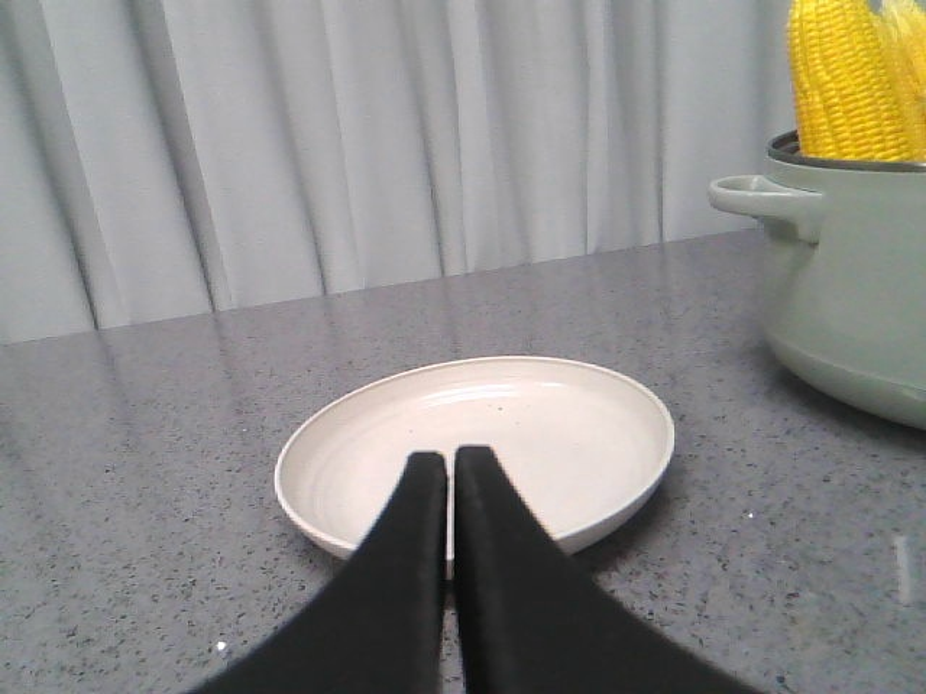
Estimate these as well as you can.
Report the depth value at the white plate @ (579, 434).
1: 590 millimetres
2: 258 millimetres
3: 390 millimetres
4: 891 millimetres
=> 3: 390 millimetres
Which way, and how far, should the hand shift sideways to be centered on the white plate @ (579, 434)?
1: 76 millimetres left
2: 76 millimetres right
=> 2: 76 millimetres right
